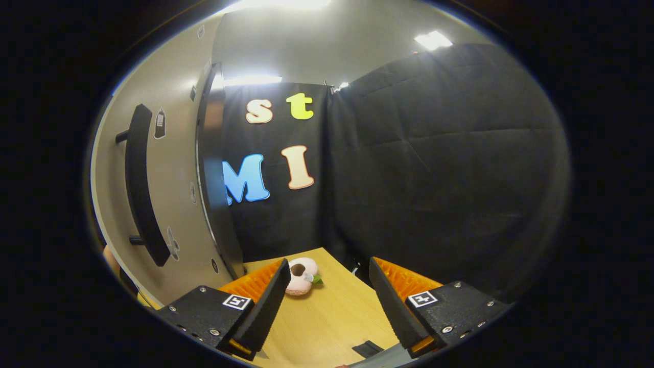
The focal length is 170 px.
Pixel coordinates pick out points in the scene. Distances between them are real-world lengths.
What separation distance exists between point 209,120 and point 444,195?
87.0cm

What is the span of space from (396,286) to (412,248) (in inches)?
27.73

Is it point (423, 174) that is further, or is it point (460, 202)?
point (423, 174)

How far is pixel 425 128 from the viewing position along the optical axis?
0.581 meters

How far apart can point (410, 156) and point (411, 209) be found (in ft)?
0.884

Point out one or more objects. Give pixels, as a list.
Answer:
- cabinet door (173, 204)
- table (327, 317)

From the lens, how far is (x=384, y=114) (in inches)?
29.15

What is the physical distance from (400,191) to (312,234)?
1.996ft

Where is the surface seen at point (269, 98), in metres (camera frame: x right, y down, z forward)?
(-0.422, -0.720, 0.950)

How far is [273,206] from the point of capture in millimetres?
909

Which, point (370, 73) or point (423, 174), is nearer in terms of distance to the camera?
point (423, 174)

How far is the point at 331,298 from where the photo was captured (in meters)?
0.475

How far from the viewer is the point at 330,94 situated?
1121 mm

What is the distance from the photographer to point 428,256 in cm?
57.7

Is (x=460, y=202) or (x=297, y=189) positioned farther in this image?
(x=297, y=189)

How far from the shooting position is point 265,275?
0.352ft

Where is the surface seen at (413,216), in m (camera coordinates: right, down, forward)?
(0.387, 0.150, 0.655)

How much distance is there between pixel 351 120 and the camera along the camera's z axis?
92.5cm
